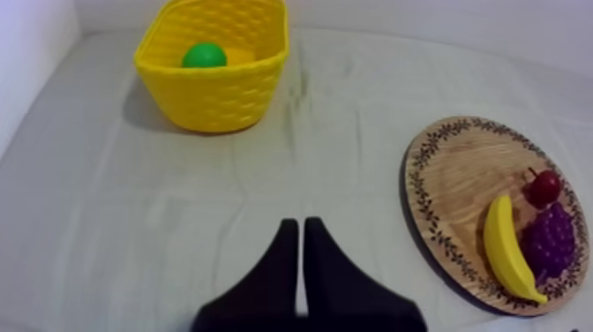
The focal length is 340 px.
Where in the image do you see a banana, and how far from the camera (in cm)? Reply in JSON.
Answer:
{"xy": [505, 249], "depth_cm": 33.0}

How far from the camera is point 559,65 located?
0.735 meters

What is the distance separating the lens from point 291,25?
666 millimetres

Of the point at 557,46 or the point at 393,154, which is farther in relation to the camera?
the point at 557,46

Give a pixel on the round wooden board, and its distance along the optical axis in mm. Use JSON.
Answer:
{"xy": [449, 190], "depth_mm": 425}

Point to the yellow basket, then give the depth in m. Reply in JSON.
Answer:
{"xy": [217, 95], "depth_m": 0.391}

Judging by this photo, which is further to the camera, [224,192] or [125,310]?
[224,192]

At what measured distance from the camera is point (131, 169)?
1.356 feet

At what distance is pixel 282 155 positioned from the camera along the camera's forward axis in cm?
45.0

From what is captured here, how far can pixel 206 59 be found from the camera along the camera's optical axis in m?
0.468

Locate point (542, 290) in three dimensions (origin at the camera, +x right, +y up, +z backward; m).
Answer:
(0.305, -0.150, -0.321)

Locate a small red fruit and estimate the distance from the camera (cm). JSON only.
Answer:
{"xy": [543, 187], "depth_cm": 40.1}

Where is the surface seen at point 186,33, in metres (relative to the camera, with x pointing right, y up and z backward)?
(-0.181, 0.223, -0.514)

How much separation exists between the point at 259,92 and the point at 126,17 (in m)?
0.440

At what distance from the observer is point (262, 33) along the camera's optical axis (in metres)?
0.538

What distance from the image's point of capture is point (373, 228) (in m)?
0.389

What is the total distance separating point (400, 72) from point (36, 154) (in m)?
0.640

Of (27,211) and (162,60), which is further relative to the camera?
(162,60)

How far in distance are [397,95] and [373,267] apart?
31.7 cm

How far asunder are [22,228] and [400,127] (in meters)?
0.561

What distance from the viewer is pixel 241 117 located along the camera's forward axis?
0.437 metres

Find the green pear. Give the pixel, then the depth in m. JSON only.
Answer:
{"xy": [204, 55], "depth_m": 0.469}
